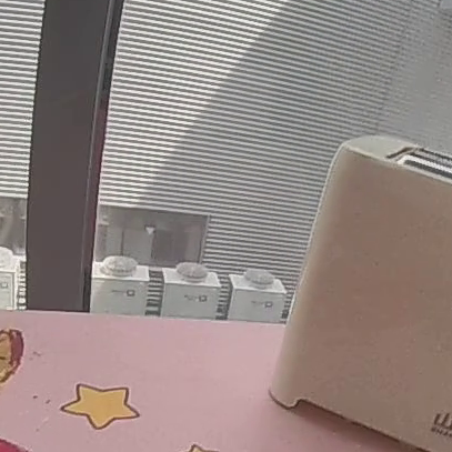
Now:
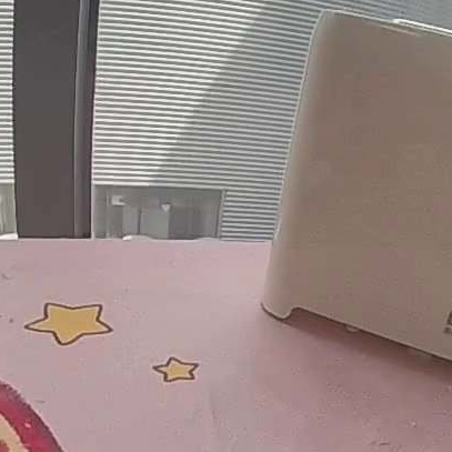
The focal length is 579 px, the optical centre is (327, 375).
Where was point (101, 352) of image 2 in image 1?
[132, 437]
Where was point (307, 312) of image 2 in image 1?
[310, 403]
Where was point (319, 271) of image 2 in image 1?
[324, 371]
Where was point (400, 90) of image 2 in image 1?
[405, 223]
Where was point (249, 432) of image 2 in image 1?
out of view
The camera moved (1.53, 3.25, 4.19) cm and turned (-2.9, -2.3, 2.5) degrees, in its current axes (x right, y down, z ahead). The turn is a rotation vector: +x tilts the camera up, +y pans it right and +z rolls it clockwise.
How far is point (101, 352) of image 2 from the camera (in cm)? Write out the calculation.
Same point in image 1: (132, 437)
Lens distortion: too large to triangulate
Depth by eye ≈ 25.7 cm
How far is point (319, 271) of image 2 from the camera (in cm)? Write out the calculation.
Same point in image 1: (324, 371)
Lens distortion: small
Corrected for the turn = (324, 371) rotated by (2.9, 2.3, -2.5) degrees = (346, 341)
Disparity in y = 341 - 271 = 70 px
Pixels from centre = 341 - 375 = -34 px
Depth = (focal length × move down - pixels from centre × move ahead) / disparity = (579 × 3.25 - (-34) × 4.19) / 70 = (1881.75 - (-142.46)) / 70 = 2024.21 / 70 = 28.9 cm
